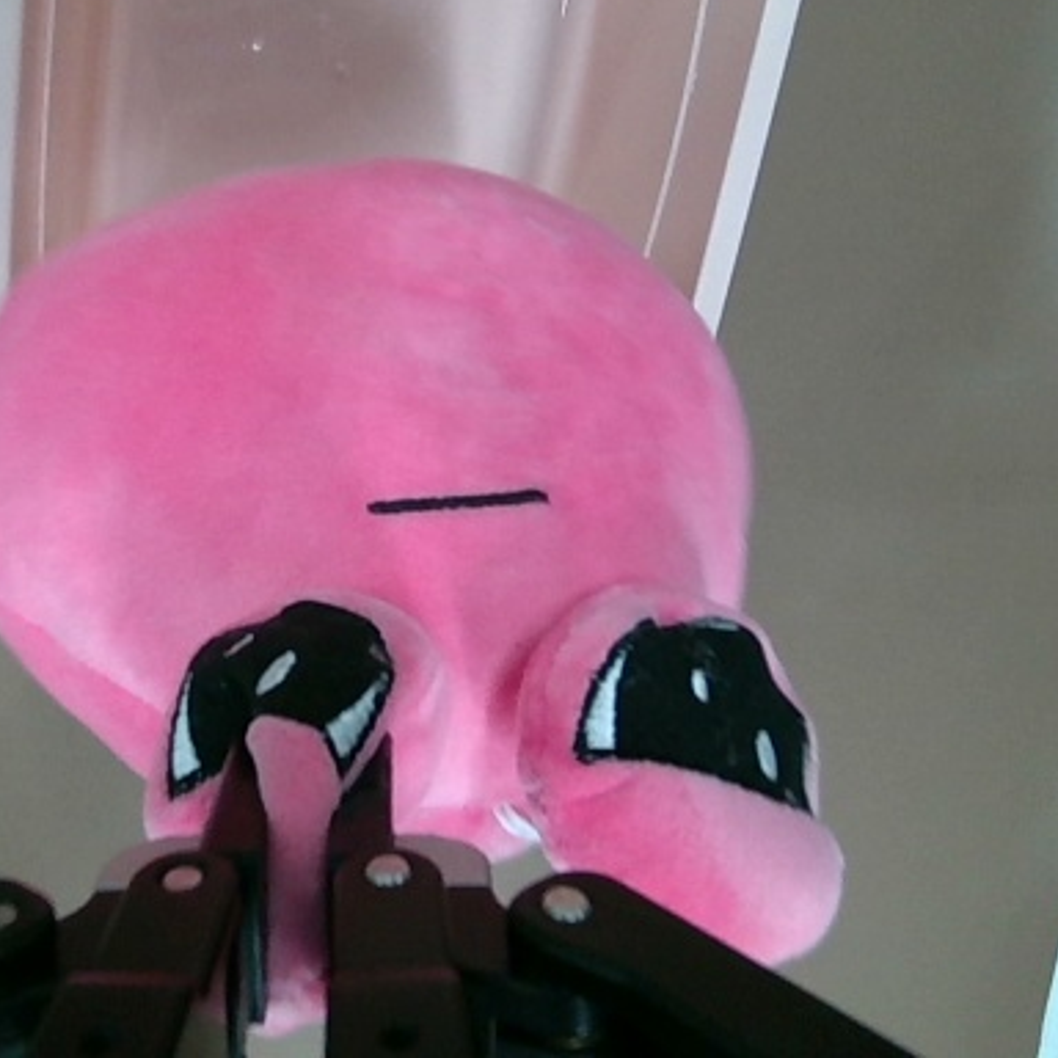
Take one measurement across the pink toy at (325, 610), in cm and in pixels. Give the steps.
Physical size ≈ 15.3 cm
Edges: (37, 675), (744, 517)
Size in the image = √((744 − 37)² + (675 − 517)²) = 724 px
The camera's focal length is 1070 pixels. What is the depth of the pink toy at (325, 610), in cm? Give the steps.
Depth = focal length × physical size ÷ size in the image = 1070 × 15.3 ÷ 724 = 22.6 cm
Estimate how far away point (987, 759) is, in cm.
62.3
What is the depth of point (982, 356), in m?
0.536
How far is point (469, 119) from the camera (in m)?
0.453
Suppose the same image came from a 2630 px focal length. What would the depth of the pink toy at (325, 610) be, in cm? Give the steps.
Depth = focal length × physical size ÷ size in the image = 2630 × 15.3 ÷ 724 = 55.6 cm
